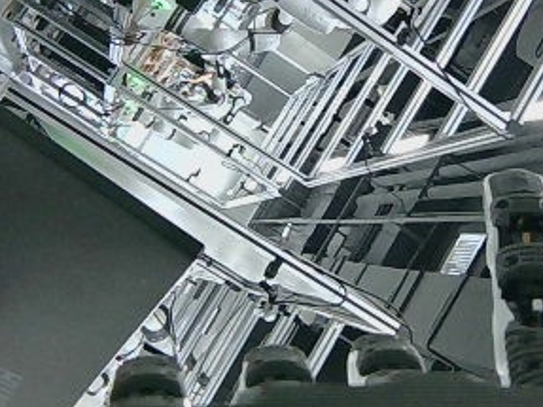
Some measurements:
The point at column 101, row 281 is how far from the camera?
47.7 centimeters
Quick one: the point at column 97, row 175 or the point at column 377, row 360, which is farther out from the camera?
the point at column 97, row 175
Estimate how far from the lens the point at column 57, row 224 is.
45.8 centimeters
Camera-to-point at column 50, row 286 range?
49.8 centimeters
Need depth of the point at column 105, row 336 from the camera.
51.4 centimeters
